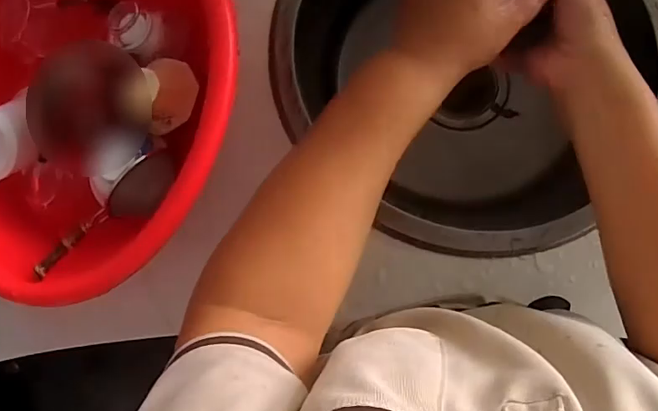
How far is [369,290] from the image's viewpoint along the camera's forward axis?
431mm

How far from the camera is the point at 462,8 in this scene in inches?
11.35

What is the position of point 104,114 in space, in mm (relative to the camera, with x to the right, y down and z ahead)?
(-171, -76, 365)

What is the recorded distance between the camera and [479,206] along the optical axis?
0.535 metres

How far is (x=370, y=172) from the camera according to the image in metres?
0.307

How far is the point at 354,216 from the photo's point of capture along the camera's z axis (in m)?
0.309

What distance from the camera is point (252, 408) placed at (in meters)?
0.215

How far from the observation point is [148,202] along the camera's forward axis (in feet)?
1.267

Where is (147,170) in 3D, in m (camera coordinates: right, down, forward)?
(-0.142, -0.032, 0.386)

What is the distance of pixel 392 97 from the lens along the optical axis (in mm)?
300

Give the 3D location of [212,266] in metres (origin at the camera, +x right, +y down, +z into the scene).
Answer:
(-0.069, 0.034, 0.301)

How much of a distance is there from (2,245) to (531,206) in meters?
0.512

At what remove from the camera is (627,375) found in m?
0.202
